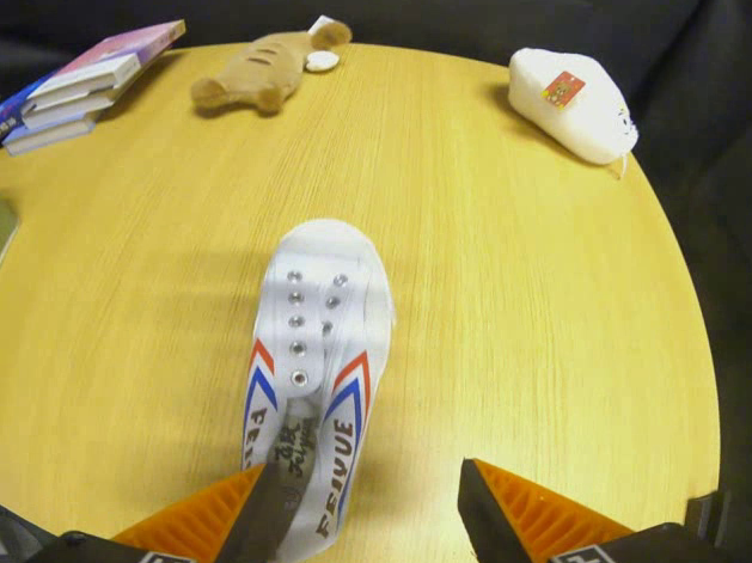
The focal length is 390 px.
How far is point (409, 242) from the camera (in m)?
0.307
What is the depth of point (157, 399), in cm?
23.8
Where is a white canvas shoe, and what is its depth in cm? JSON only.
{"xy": [323, 303], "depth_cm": 23.0}
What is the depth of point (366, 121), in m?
0.382
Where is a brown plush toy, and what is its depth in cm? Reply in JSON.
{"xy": [260, 78], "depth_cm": 34.6}
